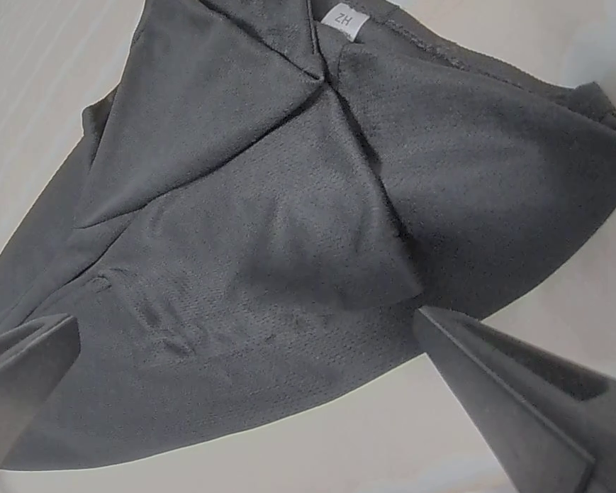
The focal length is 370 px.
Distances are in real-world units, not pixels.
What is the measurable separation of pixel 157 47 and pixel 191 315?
5.72 inches

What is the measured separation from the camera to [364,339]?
4.88 inches

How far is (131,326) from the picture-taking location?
0.591 feet

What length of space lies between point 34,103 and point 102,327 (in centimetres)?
29.1

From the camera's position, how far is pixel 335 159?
0.122 metres

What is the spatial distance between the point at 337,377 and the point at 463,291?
52 millimetres

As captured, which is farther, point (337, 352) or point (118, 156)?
point (118, 156)

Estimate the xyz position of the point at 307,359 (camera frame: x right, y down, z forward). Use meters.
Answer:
(0.000, 0.040, 0.135)

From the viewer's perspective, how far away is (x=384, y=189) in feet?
0.377

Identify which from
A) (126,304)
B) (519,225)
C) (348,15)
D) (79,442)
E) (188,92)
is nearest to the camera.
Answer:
(519,225)

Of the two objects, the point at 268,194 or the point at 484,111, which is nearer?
the point at 484,111

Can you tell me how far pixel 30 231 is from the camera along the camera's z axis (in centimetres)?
26.2

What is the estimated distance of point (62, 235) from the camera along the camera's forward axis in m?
0.229

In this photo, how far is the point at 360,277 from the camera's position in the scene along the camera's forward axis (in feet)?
0.385

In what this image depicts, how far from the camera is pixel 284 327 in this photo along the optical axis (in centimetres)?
13.6

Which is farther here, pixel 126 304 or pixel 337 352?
pixel 126 304

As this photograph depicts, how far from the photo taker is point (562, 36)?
0.095 meters

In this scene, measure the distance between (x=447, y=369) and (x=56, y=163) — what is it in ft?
1.033

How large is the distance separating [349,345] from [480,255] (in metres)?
0.050

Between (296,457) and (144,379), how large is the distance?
8.3 centimetres

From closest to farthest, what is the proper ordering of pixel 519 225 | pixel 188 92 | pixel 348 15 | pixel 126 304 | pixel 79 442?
pixel 519 225 → pixel 348 15 → pixel 188 92 → pixel 126 304 → pixel 79 442

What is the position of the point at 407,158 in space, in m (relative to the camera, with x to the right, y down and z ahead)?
(0.031, -0.026, 0.112)

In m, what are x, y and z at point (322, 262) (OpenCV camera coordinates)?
(0.005, 0.005, 0.123)
